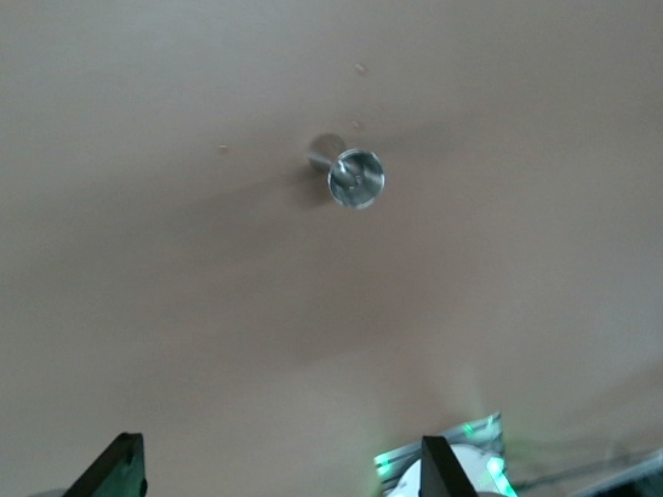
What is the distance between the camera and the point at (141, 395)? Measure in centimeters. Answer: Approximately 53.5 centimeters.
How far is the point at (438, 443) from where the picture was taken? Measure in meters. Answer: Estimated at 0.139 meters.
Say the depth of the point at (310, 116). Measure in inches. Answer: Maybe 18.5 inches.
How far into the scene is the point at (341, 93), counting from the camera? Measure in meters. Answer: It's about 0.469 meters away.
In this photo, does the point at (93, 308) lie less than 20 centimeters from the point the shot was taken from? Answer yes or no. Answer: No
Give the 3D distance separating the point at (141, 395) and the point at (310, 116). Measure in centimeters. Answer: About 37.0 centimeters.
